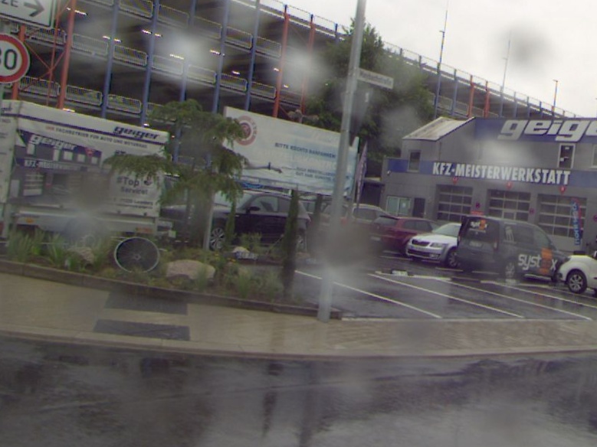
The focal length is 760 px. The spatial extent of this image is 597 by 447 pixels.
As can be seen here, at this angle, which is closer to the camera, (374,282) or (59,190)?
(59,190)

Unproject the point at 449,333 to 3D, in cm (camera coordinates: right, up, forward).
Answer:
(218, -154, 1076)

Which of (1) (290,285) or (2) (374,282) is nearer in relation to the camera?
(1) (290,285)

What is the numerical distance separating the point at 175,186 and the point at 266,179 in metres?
5.30

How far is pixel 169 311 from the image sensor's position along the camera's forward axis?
9345 millimetres

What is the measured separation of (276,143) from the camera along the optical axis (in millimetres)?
16135

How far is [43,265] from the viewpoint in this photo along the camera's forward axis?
1047 cm

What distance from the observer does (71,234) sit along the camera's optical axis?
12.0m

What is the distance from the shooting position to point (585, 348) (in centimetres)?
1103

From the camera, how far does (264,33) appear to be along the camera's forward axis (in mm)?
63289

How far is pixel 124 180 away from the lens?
12811 millimetres

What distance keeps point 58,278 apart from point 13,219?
1.58 m

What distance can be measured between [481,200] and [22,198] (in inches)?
1571

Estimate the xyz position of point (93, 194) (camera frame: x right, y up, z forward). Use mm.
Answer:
(-3052, 429, 12446)

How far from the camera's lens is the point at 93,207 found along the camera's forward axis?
40.9 ft

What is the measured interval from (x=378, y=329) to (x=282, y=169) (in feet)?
22.5

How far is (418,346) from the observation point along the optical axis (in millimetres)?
9356

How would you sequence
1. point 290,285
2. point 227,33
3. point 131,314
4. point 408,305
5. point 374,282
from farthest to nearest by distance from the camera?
point 227,33
point 374,282
point 408,305
point 290,285
point 131,314

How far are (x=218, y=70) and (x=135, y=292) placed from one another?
4650cm

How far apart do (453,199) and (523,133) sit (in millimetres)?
6777

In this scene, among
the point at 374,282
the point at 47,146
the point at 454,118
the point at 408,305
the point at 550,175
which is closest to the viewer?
the point at 47,146

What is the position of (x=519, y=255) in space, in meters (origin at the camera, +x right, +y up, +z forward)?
(6.70, -0.93, 22.24)

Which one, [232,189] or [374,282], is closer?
[232,189]
